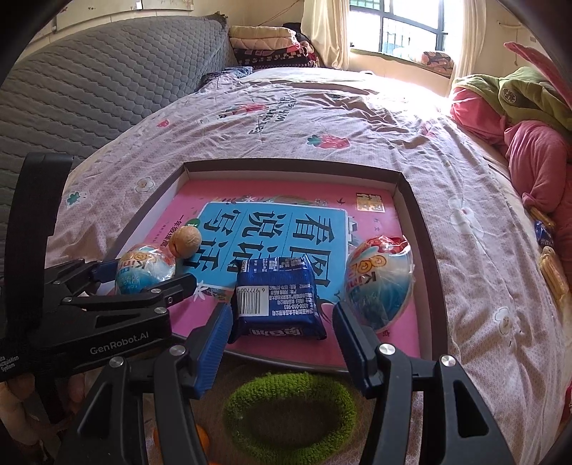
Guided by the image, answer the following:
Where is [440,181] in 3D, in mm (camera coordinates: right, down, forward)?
(247, -109, 269)

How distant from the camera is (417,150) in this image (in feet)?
1.083

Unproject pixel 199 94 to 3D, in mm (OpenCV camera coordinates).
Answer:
(-309, -567, 610)

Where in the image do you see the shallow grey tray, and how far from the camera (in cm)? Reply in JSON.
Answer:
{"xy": [422, 229], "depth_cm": 17.4}

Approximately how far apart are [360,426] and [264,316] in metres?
0.103

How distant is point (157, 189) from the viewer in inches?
9.53

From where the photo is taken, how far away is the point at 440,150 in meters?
0.329

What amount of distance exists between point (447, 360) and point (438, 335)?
0.245 feet

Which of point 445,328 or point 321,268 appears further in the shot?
point 321,268

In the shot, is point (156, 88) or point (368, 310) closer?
point (368, 310)

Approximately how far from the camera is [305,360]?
0.450 feet

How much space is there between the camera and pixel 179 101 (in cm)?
64.7

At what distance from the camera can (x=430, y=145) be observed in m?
0.341

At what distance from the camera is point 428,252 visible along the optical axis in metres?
0.158

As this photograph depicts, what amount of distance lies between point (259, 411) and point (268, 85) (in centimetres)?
88.5

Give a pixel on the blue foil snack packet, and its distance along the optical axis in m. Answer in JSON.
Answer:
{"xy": [277, 297], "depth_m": 0.143}

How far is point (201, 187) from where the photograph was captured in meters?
0.281

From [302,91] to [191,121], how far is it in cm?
35.4
